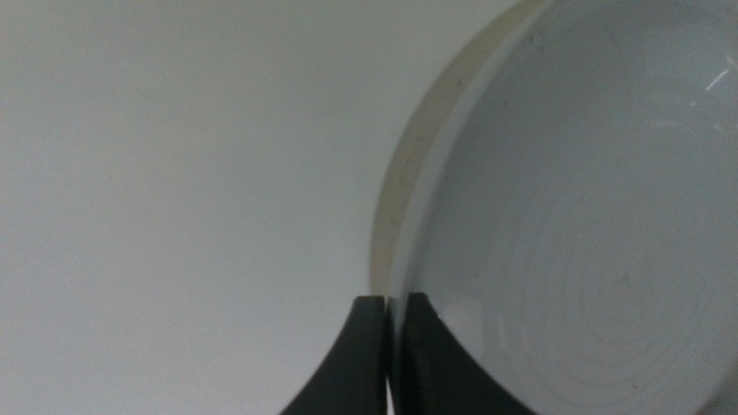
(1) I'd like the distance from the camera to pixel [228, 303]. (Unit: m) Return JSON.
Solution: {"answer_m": 0.171}
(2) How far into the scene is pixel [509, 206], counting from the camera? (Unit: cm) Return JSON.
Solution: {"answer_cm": 13.1}
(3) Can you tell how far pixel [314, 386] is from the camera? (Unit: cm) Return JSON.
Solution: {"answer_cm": 8.0}
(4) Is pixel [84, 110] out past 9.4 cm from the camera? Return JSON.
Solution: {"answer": true}
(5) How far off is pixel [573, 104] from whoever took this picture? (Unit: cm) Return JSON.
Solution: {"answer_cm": 12.7}
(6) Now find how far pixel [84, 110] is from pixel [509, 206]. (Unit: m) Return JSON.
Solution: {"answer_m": 0.124}
